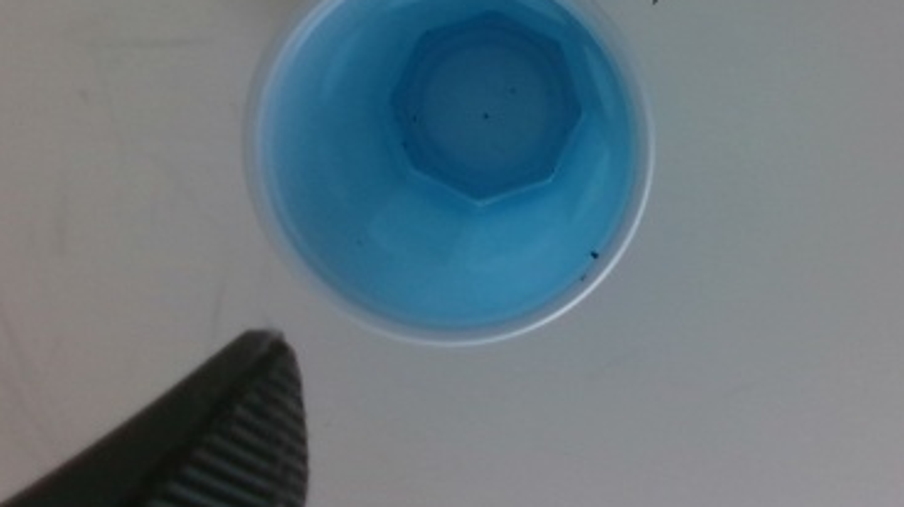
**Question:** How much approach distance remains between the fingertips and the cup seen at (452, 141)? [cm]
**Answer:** 15.4 cm.

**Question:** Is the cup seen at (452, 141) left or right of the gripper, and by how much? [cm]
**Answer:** Best guess: 3.8 cm to the left.

